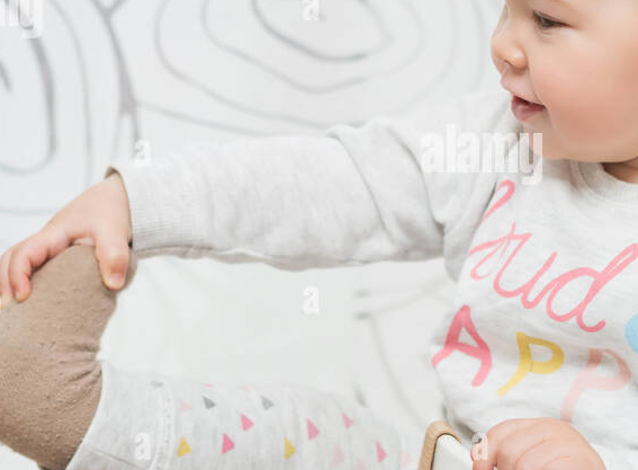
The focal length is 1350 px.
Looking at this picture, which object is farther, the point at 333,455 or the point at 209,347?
the point at 209,347

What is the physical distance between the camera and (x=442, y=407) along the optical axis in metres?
0.82

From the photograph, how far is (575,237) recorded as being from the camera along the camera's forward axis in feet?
2.43

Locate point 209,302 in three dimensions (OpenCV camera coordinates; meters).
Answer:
(-0.09, 0.06, 1.17)

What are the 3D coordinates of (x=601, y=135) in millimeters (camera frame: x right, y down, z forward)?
(152, -53, 713)

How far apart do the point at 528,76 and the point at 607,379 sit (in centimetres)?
17

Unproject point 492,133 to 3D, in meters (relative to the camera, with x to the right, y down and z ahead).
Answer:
(0.10, -0.06, 0.81)

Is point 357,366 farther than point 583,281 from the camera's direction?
Yes

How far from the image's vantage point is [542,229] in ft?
2.48

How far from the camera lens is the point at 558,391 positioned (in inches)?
28.5

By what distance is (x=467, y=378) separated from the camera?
76 centimetres

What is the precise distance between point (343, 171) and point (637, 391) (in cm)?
22

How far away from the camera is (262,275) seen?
46.2 inches

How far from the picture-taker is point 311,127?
1.12m

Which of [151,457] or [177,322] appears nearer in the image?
[151,457]

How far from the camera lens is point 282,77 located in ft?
3.68

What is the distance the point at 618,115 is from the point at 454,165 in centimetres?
13

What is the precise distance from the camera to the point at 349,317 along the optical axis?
1.18 metres

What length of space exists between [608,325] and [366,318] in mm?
489

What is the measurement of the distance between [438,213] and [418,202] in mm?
14

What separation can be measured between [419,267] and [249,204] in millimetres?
431
